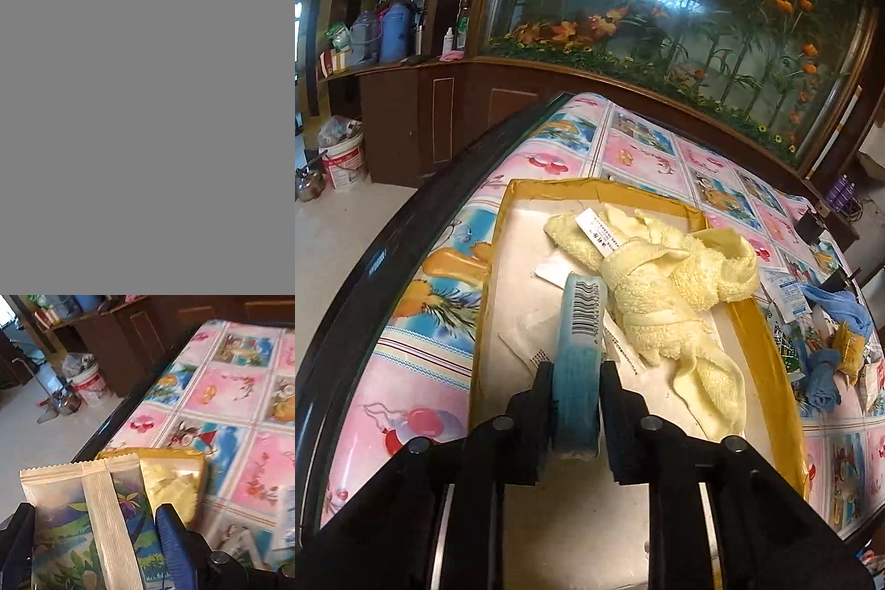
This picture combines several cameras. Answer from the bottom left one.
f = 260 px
Which is at a greater distance from the camera, the flat sachet at pixel (91,541) or the point at (102,362)? Return JSON.
=> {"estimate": "point at (102,362)"}
I want the one farther from the camera, the point at (38,385) or the point at (56,322). Return JSON.
=> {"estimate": "point at (38,385)"}
What is the distance between the flat sachet at pixel (91,541) and the point at (38,385), measured point to point, in feet? Return JSON.
=> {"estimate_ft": 11.5}
Along the viewing direction, how far away is the point at (58,423), in feet? Return JSON.
=> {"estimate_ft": 7.4}
Quick one: depth of the point at (53,320), in feet? Return JSON.
=> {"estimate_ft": 5.8}
Can you tell how far the point at (236,369) is from the camera, in feet? Return JSON.
=> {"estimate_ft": 1.6}
Estimate the distance that separates the point at (102,362) and the point at (58,423). Answer in feet. Return JSON.
=> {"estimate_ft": 2.5}
What's the z-distance of the point at (256,401) from the camera, in feet? Return JSON.
=> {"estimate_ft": 1.4}
